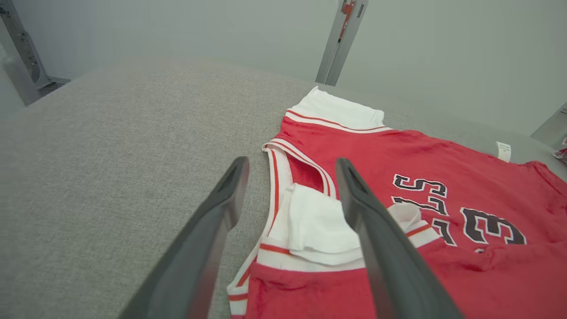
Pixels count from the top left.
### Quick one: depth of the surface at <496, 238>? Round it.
0.22 meters

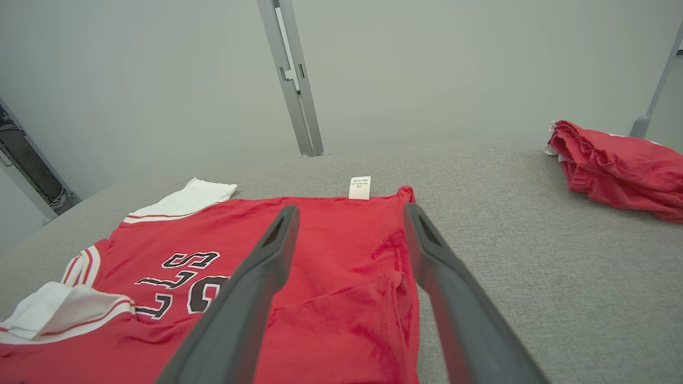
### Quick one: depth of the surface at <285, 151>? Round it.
0.86 meters

